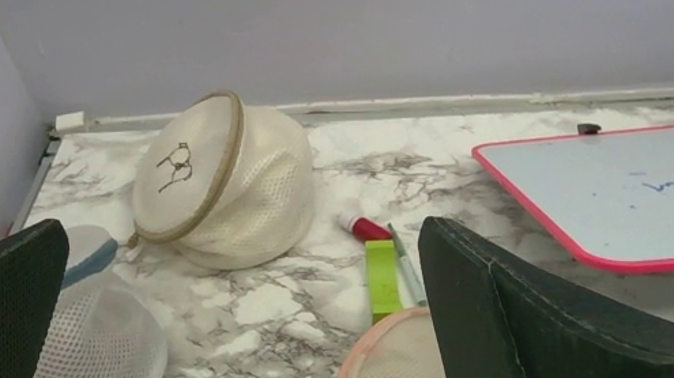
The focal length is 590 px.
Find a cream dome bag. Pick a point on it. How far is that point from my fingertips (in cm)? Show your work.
Where the fingertips would meet: at (241, 231), depth ≈ 14.9 cm
Cream dome bag: at (223, 184), depth ≈ 49.2 cm
Forward = object depth − fingertip depth = 49.2 − 14.9 = 34.3 cm
Right of the fingertips ≈ -3.2 cm
Down from the fingertips ≈ 0.4 cm
Distance = √(forward² + right² + down²) = √(34.3² + (-3.2)² + 0.4²) = 34.5 cm
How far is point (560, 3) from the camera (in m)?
0.624
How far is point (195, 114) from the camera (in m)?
0.589
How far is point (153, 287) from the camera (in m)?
0.549
